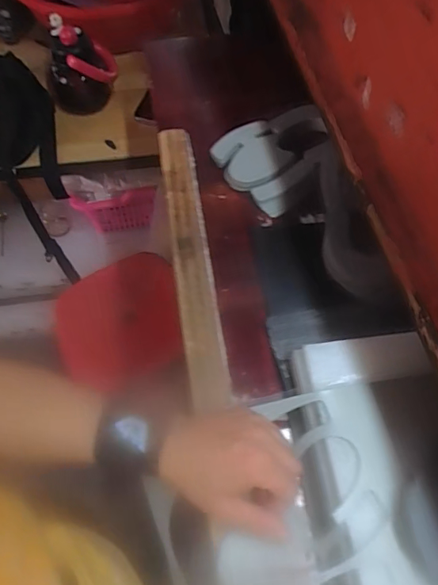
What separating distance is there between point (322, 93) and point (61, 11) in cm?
67.6

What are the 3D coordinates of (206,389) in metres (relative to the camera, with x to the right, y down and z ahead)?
(-0.012, 0.088, 0.414)

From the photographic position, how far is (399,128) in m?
0.357

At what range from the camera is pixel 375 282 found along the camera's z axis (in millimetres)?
449

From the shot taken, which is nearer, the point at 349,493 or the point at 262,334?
the point at 349,493

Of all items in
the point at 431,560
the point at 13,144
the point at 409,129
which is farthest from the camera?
the point at 13,144

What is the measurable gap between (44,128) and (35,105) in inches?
1.86

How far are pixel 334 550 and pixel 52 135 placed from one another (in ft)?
3.011

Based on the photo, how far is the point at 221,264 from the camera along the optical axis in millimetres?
503

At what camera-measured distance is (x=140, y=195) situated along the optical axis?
1.148 metres

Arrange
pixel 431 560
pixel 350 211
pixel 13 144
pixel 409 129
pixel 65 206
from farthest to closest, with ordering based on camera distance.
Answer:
1. pixel 65 206
2. pixel 13 144
3. pixel 350 211
4. pixel 409 129
5. pixel 431 560

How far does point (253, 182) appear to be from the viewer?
534 millimetres

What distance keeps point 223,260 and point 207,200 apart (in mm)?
84

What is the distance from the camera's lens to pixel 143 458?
0.336 m

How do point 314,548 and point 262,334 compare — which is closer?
point 314,548

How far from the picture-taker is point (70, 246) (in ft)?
4.265

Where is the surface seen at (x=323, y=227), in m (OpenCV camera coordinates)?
(0.117, -0.073, 0.515)

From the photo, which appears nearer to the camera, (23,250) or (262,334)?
(262,334)

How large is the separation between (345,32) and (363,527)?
1.356 feet

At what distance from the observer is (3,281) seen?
1229 mm

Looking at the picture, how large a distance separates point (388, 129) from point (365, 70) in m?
0.067

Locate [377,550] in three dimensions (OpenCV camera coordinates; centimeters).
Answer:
(11.1, 18.1, 31.9)

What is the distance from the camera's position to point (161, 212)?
3.880 ft
